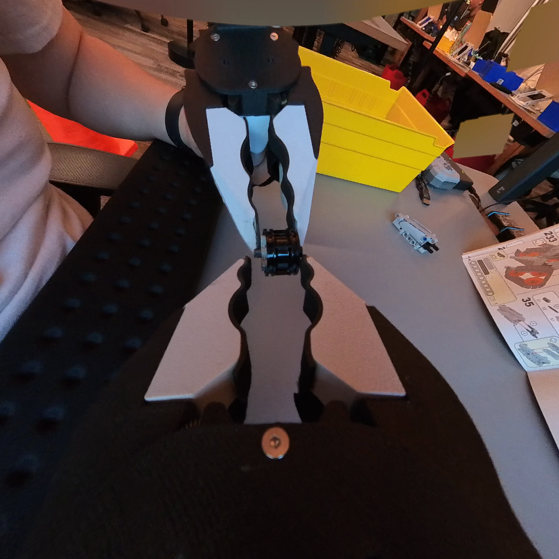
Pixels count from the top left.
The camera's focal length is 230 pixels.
### Camera-to-grey table at (378, 272) range? A rough figure will do.
0.30 m

### How much more depth does the spot at pixel (202, 212) have than the spot at pixel (24, 289)? A rough figure will do.
0.09 m

### Taking depth into account, what's the distance between the grey table at (378, 272) and the spot at pixel (300, 378)? A rough figure will do.
0.17 m

